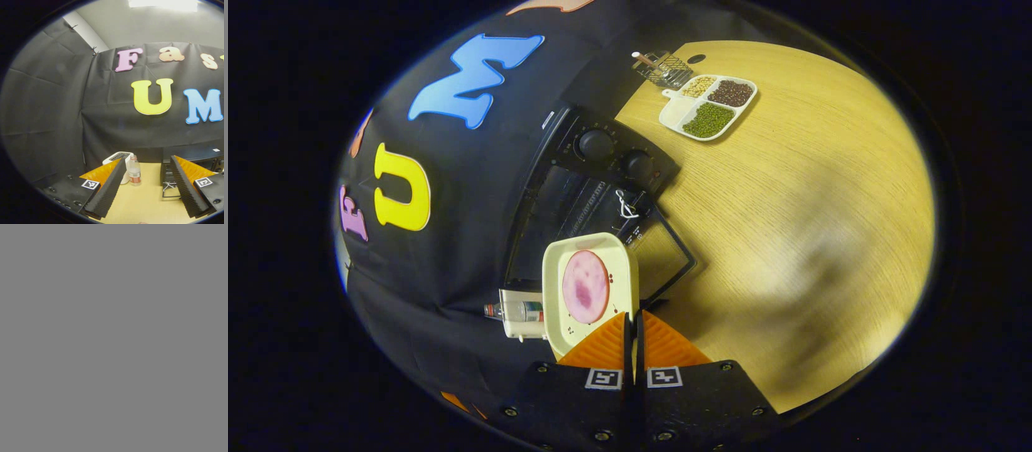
how far the white toaster at (116, 156) from the small bottle at (134, 171)
No need to be exact. Tell me briefly. ~17 cm
Where along the depth axis is the white toaster at (116, 156), counting from the camera? No need to be exact. Tell me briefly. I'd say 56 cm.
Estimate, in the real 3D scene, the distance from the spot at pixel (107, 134) to the oven at (194, 154). No need to be exact. Tell me briefly. I'd say 69 cm.
Which of the spot at pixel (114, 66) or the small bottle at (134, 171) is the shorter distance from the camera? Tell me briefly. That would be the small bottle at (134, 171).
So how far is the spot at pixel (114, 66) from the spot at pixel (216, 149)? No need to be exact. Tell me briefly. Looks like 119 cm.
